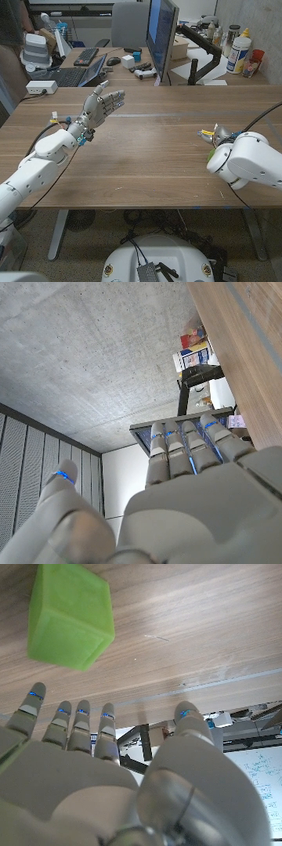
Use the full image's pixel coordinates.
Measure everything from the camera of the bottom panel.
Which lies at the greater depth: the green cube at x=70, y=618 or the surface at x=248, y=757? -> surface at x=248, y=757
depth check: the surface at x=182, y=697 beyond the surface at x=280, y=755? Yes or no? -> no
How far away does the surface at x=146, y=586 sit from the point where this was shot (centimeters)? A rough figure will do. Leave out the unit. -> 16
